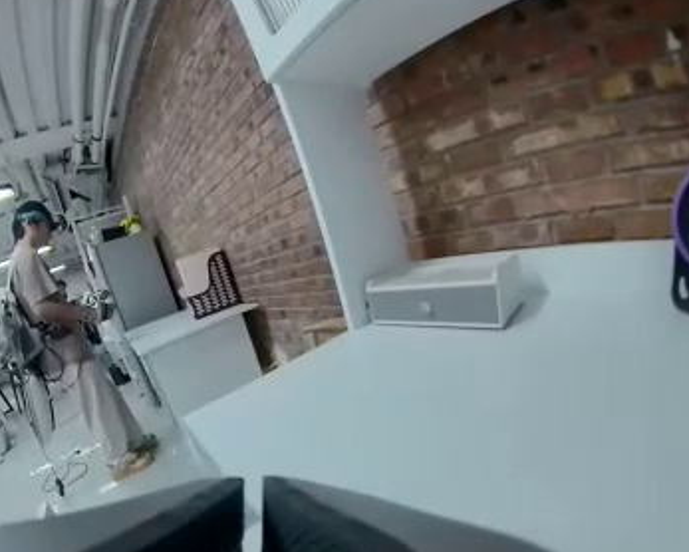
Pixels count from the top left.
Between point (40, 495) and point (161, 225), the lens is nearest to point (40, 495).
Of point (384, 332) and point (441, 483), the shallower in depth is point (441, 483).
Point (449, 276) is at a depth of 20.1 inches.
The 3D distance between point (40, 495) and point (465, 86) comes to 108.8 inches.
